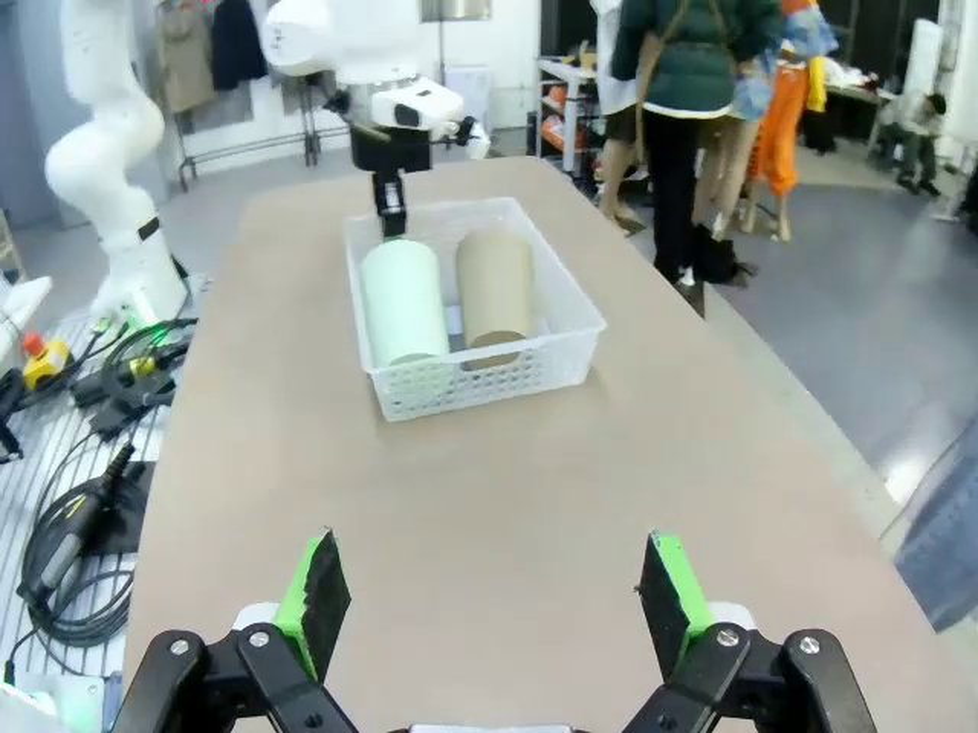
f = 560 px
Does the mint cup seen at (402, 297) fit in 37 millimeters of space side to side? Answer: No.
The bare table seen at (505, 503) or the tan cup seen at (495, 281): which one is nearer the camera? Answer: bare table
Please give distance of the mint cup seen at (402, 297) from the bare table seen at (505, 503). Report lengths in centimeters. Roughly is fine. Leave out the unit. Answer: 21
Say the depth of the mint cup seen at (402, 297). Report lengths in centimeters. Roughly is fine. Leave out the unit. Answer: 50
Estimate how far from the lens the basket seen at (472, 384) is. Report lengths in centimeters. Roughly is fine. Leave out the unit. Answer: 48
